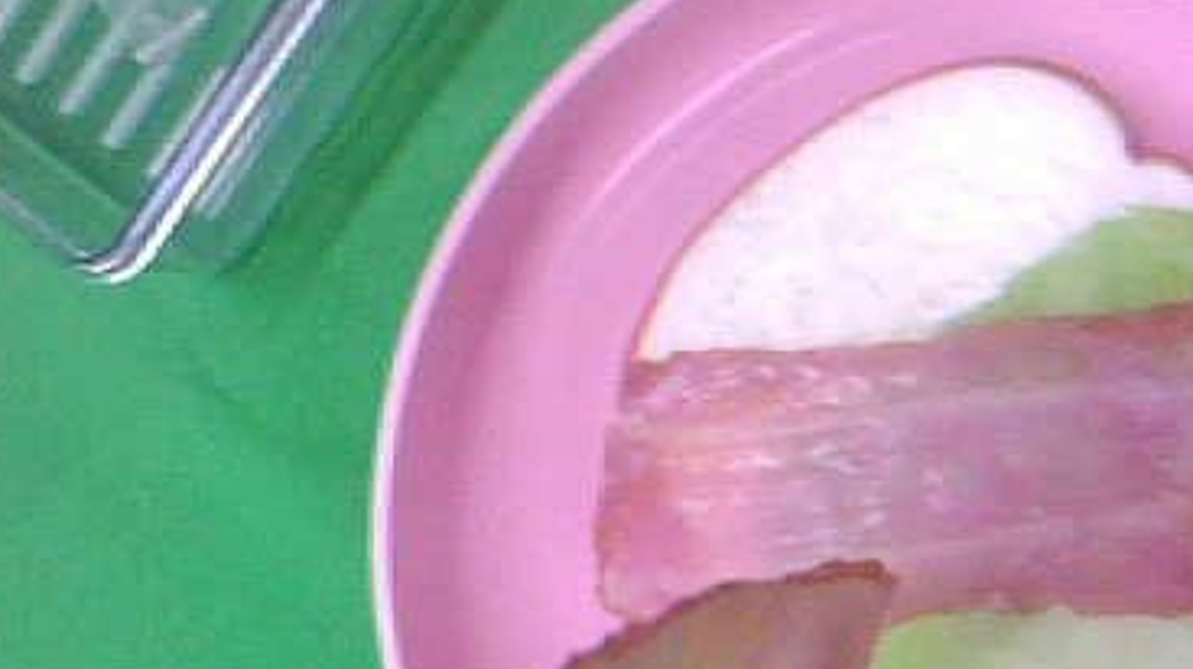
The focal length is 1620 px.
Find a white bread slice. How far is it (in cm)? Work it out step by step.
Location: (898, 219)
Endpoints: (644, 325), (1115, 120)
Size in the image = √((1115 - 644)² + (325 - 120)²) = 514 px
Actual size ≈ 7.7 cm
Distance from the camera = focal length · actual size / size in the image = 1620 · 7.7 / 514 = 24.3 cm
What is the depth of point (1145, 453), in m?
0.235
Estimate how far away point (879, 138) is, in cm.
25.3
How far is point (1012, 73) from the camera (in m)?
0.250
